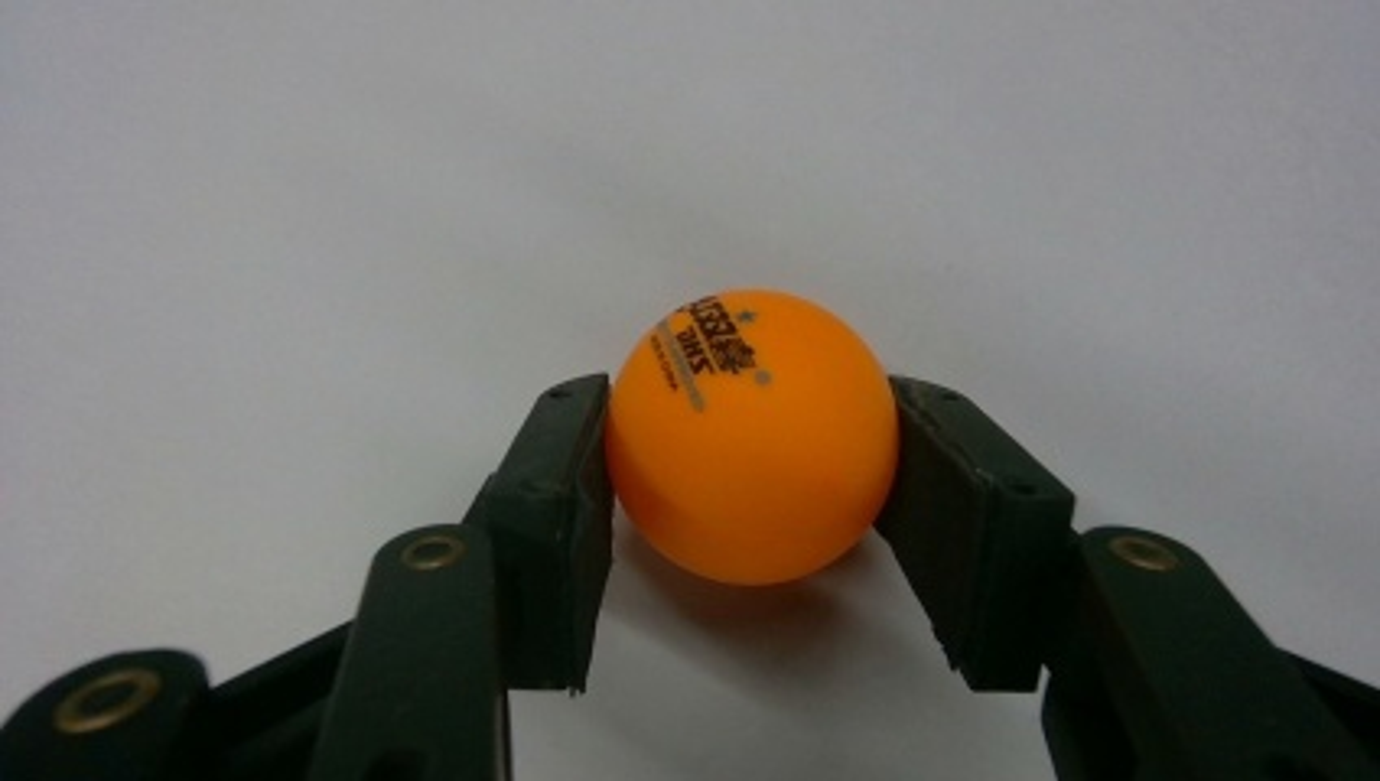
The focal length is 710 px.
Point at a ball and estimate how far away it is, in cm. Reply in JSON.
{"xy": [753, 431], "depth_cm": 7.0}
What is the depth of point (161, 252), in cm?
13.1
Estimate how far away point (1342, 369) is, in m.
0.13
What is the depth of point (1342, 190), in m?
0.15
